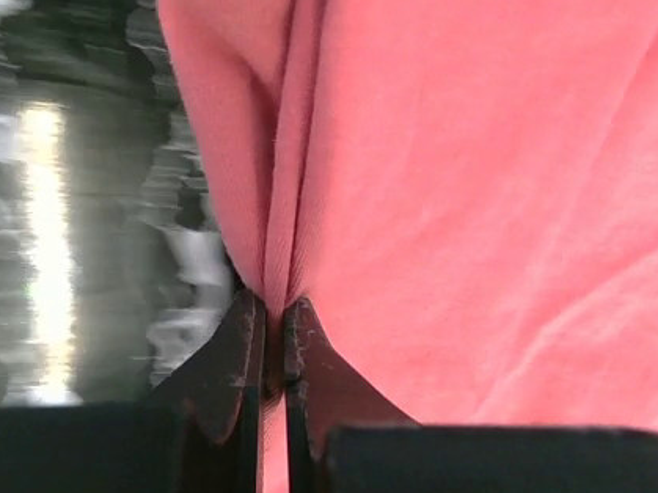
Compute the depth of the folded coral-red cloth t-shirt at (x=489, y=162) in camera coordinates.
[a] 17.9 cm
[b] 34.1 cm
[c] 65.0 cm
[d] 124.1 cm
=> a
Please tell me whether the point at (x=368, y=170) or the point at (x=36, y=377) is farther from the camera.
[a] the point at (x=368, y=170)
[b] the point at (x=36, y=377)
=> b
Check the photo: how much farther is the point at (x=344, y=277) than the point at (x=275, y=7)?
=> 2.5 cm
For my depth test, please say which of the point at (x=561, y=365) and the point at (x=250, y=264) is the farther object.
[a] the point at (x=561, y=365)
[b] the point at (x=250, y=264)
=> a
